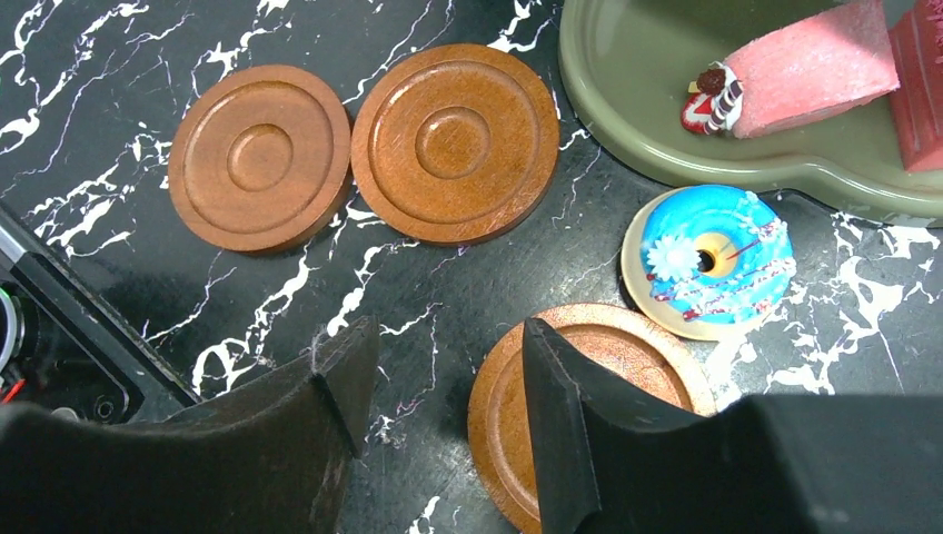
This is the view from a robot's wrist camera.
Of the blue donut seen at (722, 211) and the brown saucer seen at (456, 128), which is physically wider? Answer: brown saucer
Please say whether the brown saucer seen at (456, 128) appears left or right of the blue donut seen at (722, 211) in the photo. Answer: left
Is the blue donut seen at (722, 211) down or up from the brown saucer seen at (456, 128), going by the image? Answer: down
